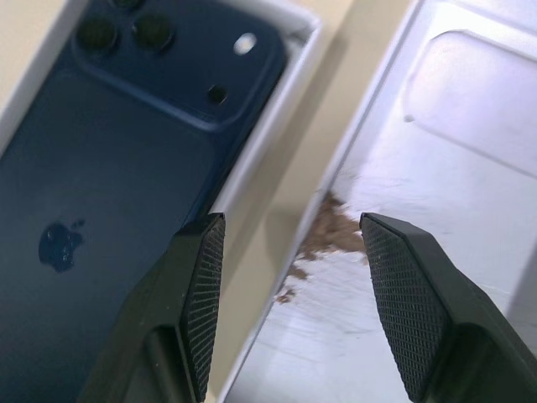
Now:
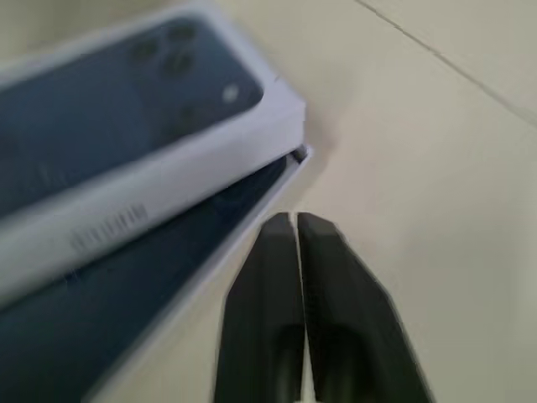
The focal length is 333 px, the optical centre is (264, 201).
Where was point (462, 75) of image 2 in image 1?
out of view
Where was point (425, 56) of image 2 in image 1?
out of view
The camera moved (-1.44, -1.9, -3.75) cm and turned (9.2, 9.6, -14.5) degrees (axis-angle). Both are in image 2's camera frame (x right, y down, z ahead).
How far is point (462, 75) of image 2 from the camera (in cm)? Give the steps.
In image 1: out of view, so can't triangulate
Depth by eye ≈ 20.8 cm
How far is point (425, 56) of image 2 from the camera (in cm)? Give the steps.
In image 1: out of view, so can't triangulate
Depth by eye ≈ 20.9 cm
